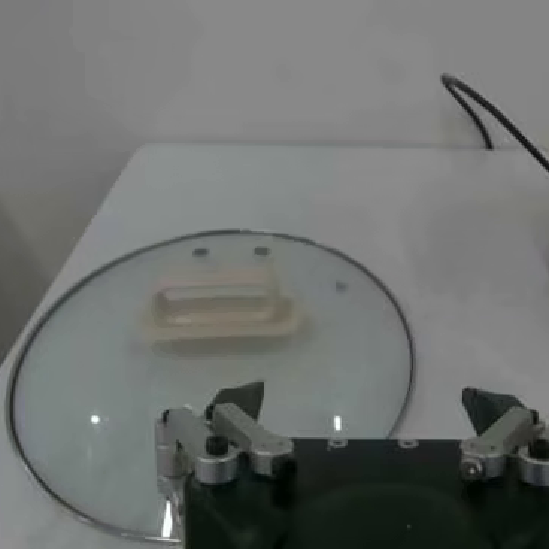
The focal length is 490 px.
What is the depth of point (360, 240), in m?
0.480
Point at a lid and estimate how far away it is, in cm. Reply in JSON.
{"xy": [224, 309], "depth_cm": 34.5}
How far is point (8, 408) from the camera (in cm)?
31.2
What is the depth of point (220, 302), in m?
0.343
